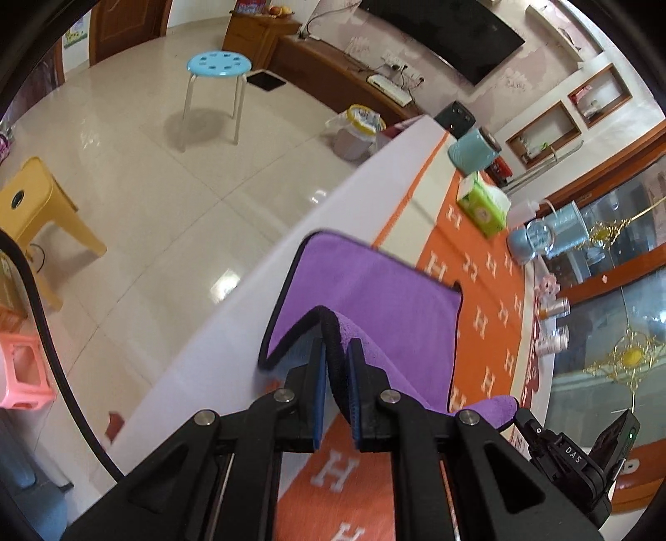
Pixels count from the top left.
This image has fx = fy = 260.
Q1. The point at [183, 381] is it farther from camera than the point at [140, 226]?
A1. no

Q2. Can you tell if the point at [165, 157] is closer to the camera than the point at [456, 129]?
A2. yes

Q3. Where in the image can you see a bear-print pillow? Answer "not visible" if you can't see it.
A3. not visible

